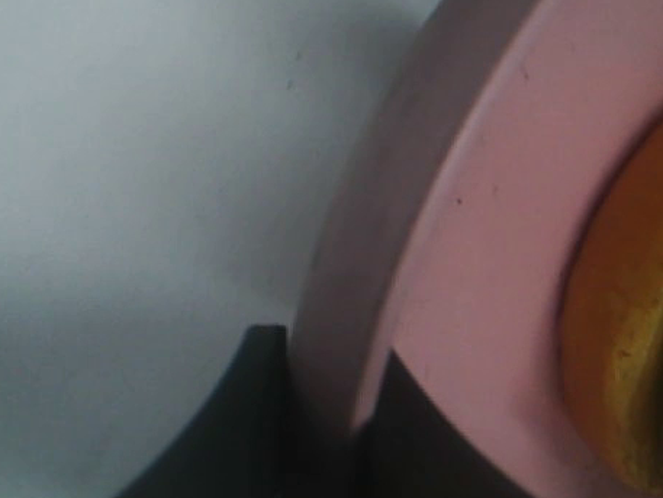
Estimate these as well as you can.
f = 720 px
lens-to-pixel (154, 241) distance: 22.5cm
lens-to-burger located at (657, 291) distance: 14.9cm
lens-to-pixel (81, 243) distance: 21.0cm
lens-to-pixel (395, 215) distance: 8.6cm
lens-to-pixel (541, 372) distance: 15.9cm
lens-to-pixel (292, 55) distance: 23.6cm
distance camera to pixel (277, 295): 26.6cm
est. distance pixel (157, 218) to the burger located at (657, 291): 14.1cm
